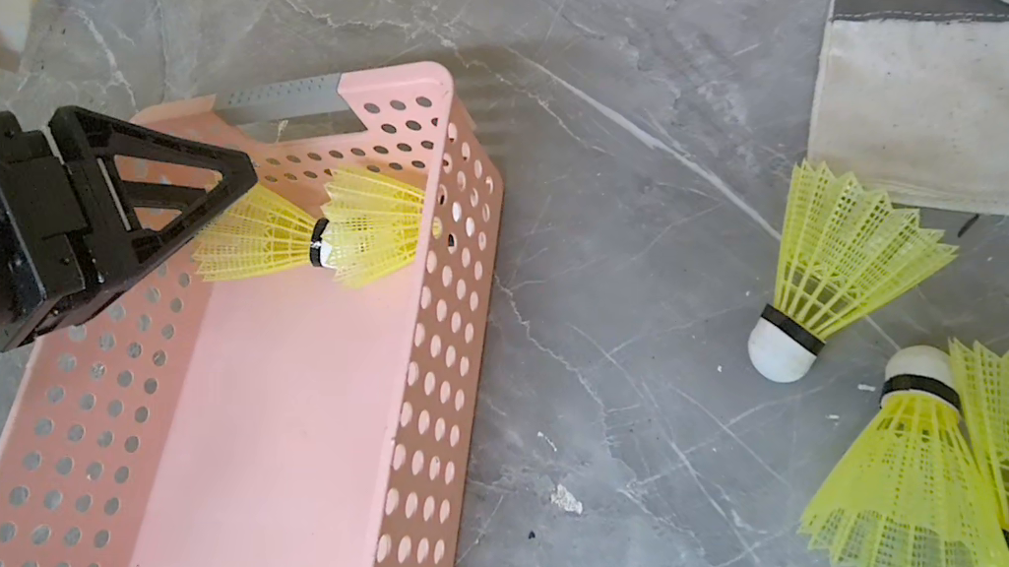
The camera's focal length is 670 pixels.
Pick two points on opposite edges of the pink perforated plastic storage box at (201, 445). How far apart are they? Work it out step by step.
Physical span ≈ 21.9 cm
Endpoints: (8, 420), (464, 480)
Apparent span = √((464 - 8)² + (480 - 420)²) = 460 px
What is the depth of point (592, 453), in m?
0.299
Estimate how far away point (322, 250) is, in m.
0.351
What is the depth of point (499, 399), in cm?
32.3
